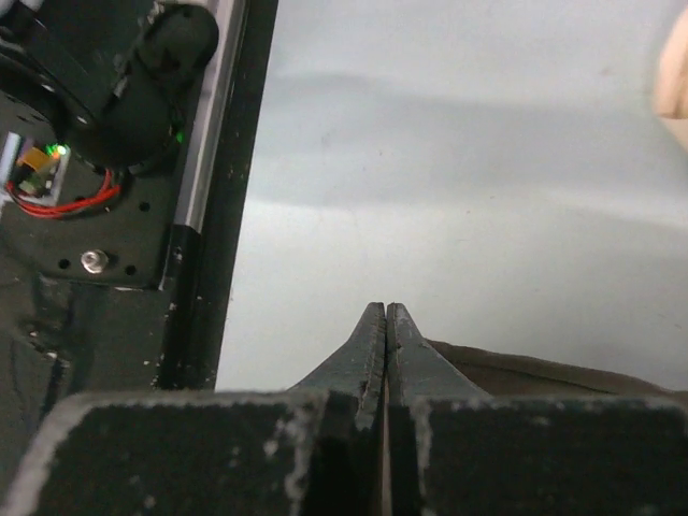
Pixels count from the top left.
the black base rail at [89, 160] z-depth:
28.6 cm
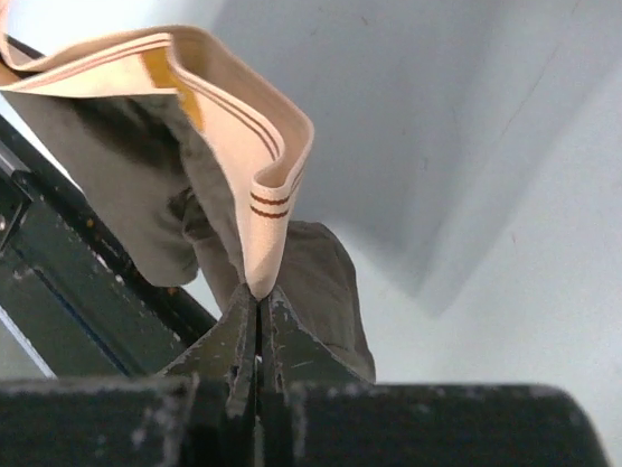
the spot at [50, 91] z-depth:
22.0 cm
